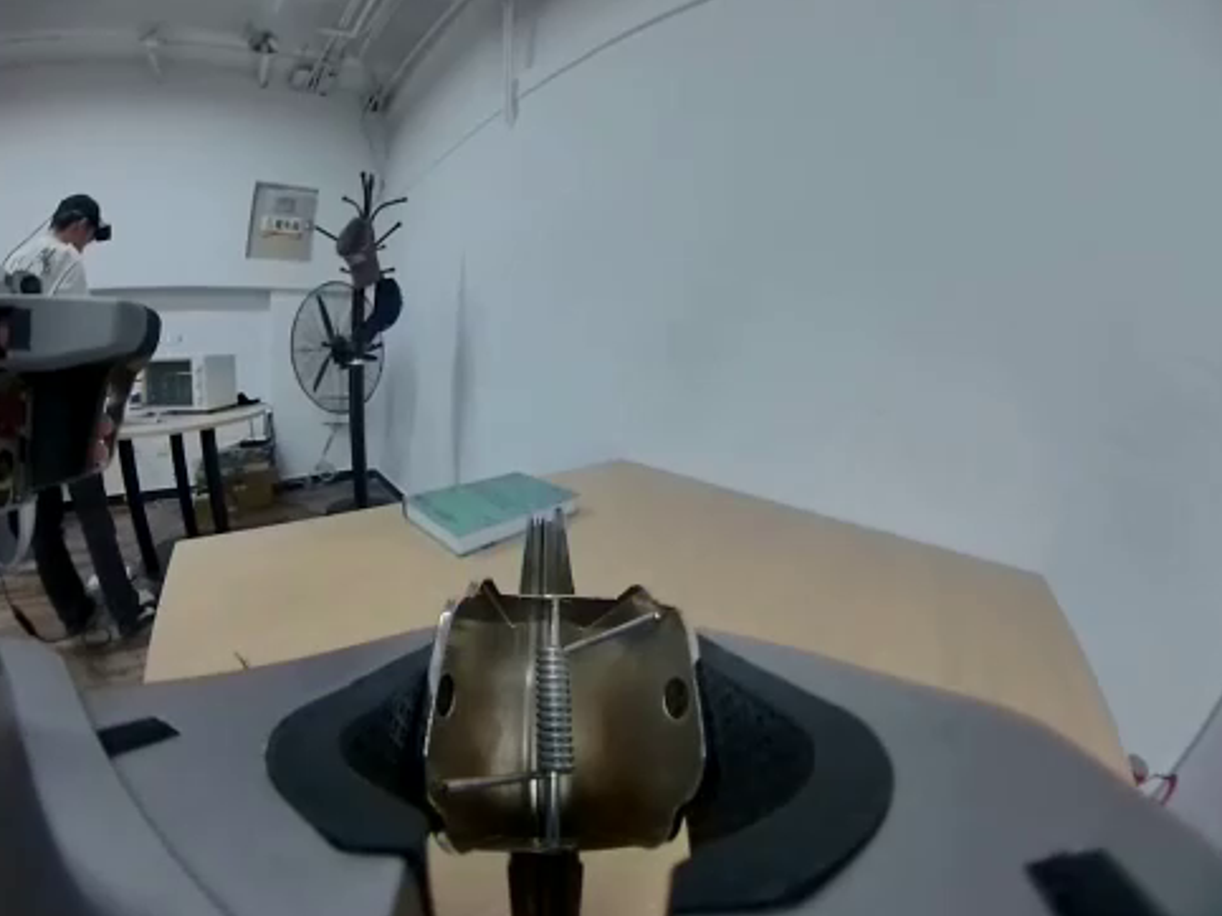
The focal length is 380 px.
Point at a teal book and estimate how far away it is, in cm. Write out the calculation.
Position in the image: (489, 509)
Edges: (421, 528), (571, 495)
Span in the image = √((571 − 421)² + (528 − 495)²) = 154 px
Physical span ≈ 25.8 cm
Depth = focal length × physical span / span in the image = 380 × 25.8 / 154 = 63.7 cm
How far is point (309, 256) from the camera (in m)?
2.437
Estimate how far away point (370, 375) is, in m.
2.076
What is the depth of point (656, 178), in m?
0.935
